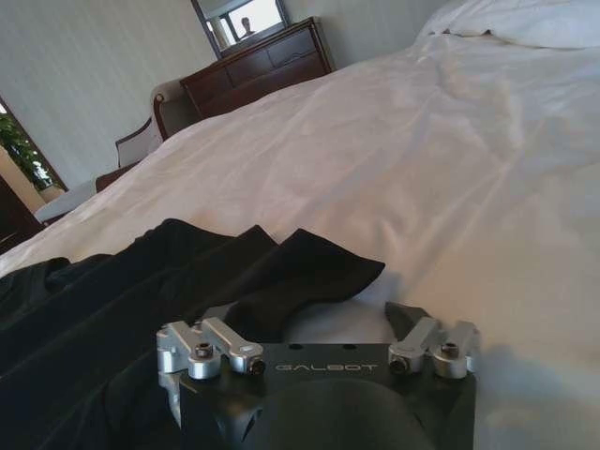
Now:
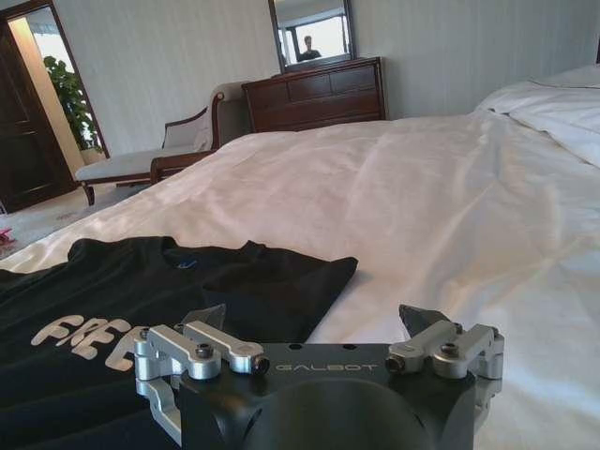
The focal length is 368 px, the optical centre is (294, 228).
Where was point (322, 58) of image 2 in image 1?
[255, 34]
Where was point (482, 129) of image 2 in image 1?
[422, 52]
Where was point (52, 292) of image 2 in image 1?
out of view
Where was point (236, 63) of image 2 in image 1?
[170, 61]
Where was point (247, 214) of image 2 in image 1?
[159, 207]
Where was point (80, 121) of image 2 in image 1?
[31, 162]
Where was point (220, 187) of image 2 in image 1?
[140, 187]
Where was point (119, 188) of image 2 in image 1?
hidden
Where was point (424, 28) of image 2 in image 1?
out of view
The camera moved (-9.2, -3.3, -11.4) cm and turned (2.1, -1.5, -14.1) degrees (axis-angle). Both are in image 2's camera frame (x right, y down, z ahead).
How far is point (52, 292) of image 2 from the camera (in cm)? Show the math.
Match in image 1: out of view, so can't triangulate
Depth by eye ≈ 49.3 cm
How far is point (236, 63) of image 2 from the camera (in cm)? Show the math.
Match in image 1: (170, 61)
Lens distortion: small
Corrected for the turn = (170, 61) rotated by (-2.1, 1.5, 14.1) degrees = (224, 55)
Disparity in x = 224 − 236 = -12 px
Pixels from centre = 224 − 294 = -70 px
Depth = (focal length × move right − pixels from centre × move ahead) ÷ disparity = (368 × (-9.2) − (-70) × (-11.4)) ÷ (-12) = (-3385.6 − 798) ÷ (-12) = -4183.6 ÷ (-12) = 348.6 cm
